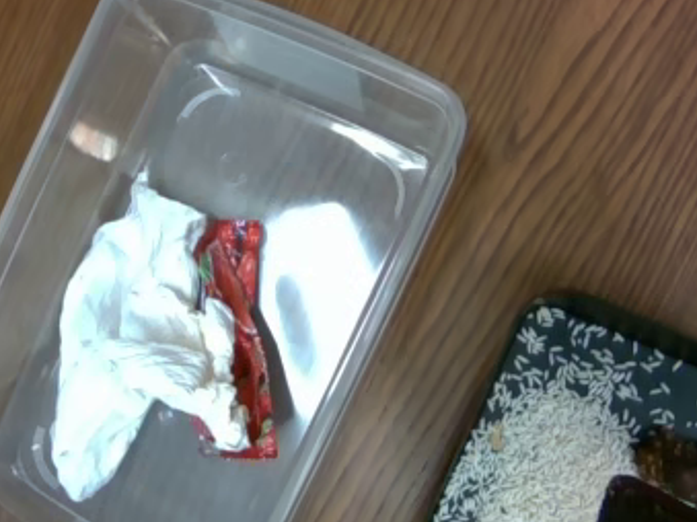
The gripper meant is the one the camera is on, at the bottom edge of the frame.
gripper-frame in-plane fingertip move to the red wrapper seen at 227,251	Left by 0.029 metres, down by 0.082 metres
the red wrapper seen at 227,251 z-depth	0.389 metres
